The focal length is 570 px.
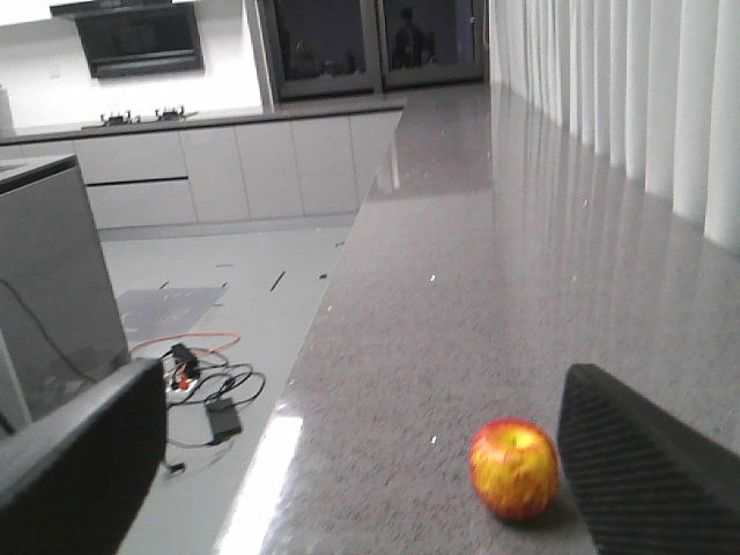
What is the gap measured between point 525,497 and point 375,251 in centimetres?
70.9

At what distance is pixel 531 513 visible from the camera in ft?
1.463

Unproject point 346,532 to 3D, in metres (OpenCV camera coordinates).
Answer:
(-0.018, 0.225, 0.473)

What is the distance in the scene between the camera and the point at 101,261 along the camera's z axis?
233.8cm

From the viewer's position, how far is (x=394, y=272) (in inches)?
39.38

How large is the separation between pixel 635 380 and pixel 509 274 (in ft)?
1.093

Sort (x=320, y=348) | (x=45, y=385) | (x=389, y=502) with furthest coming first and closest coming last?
(x=45, y=385) > (x=320, y=348) > (x=389, y=502)

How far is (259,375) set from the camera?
2.368 metres

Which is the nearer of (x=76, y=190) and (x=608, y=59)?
(x=608, y=59)

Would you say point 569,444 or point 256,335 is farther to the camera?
point 256,335

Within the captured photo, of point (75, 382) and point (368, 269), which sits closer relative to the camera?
point (368, 269)

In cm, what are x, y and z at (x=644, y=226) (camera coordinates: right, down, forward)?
(51.7, -6.2, 107.3)

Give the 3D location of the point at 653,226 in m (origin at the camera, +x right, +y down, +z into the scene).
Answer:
(0.532, -0.062, 1.068)

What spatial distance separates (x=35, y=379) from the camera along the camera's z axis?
196.8 cm

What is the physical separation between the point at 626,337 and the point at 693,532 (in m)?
0.690

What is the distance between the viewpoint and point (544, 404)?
605 millimetres

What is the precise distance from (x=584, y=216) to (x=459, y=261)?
1.074 feet

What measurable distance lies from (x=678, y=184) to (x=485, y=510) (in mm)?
886

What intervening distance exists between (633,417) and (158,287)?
3574mm

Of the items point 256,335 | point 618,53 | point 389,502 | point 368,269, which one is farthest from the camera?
point 256,335

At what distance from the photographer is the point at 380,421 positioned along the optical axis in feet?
1.991

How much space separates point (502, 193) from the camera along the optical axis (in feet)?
4.577

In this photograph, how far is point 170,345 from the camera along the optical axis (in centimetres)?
271.3
